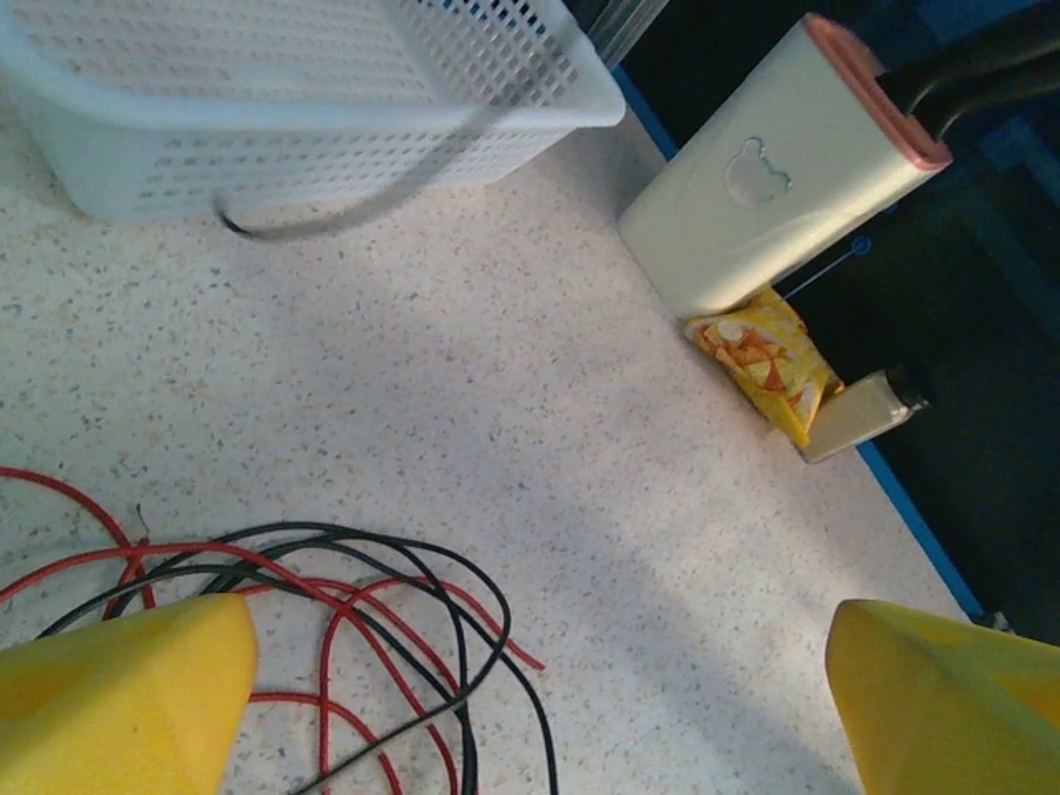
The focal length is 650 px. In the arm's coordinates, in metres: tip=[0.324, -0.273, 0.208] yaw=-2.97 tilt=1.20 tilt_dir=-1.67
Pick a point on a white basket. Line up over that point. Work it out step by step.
White basket: pixel (159, 106)
Where the gripper would land: (223, 766)
Gap right in the picture ≈ -0.095 m
Gap up in the picture ≈ 0.172 m
Picture right, in the arm's axes = (cos(yaw), sin(yaw)) = (cos(-2.97), sin(-2.97)) = (-0.985, -0.171)
Picture up, in the arm's axes = (-sin(yaw), cos(yaw)) = (0.171, -0.985)
Move = gap right × picture right + gap up × picture up = -0.095 × (-0.985, -0.171) + 0.172 × (0.171, -0.985) = (0.123, -0.153) m
New position = tip + move = (0.324, -0.273) + (0.123, -0.153) = (0.447, -0.426) m
Distance to move = √(0.123² + (-0.153)²) = 0.196 m
Lined up before moving (within 0.02 m)? 0.196 ≥ 0.02, so no
